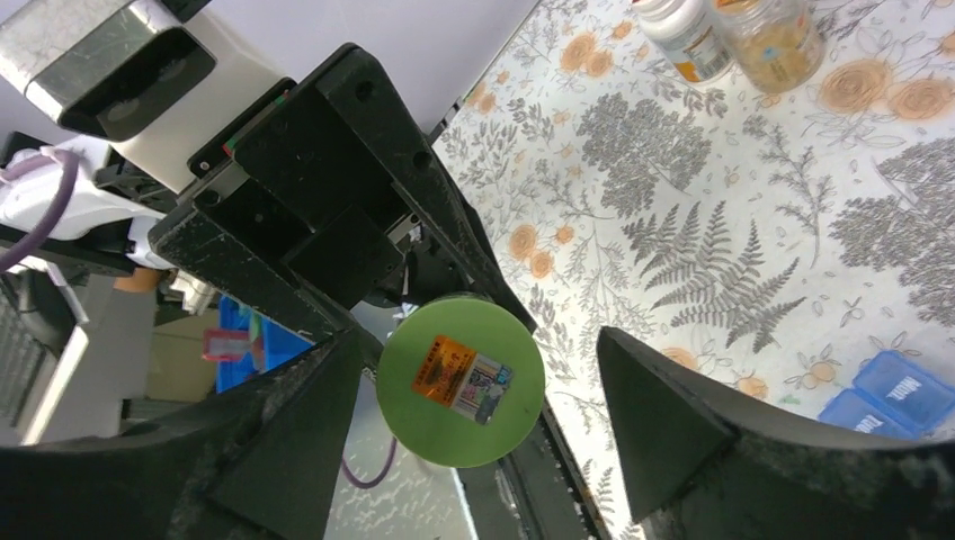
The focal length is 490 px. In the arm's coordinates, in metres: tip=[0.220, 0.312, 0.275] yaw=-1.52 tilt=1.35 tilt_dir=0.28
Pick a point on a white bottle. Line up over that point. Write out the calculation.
White bottle: pixel (678, 27)
Spot straight below the gripper: (479, 335)
Offset right in the picture ≈ 0.018 m
Offset up in the picture ≈ 0.265 m
Picture right, in the arm's axes = (cos(yaw), sin(yaw)) = (cos(-1.52), sin(-1.52)) = (0.051, -0.999)
Picture up, in the arm's axes = (-sin(yaw), cos(yaw)) = (0.999, 0.051)
Move = offset right × picture right + offset up × picture up = 0.018 × (0.051, -0.999) + 0.265 × (0.999, 0.051) = (0.266, -0.004) m
Goal = tip + move = (0.220, 0.312) + (0.266, -0.004) = (0.486, 0.308) m
Length of the move = √(0.266² + (-0.004)²) = 0.266 m
Lined up before the move (within 0.02 m)? 0.266 ≥ 0.02, so no
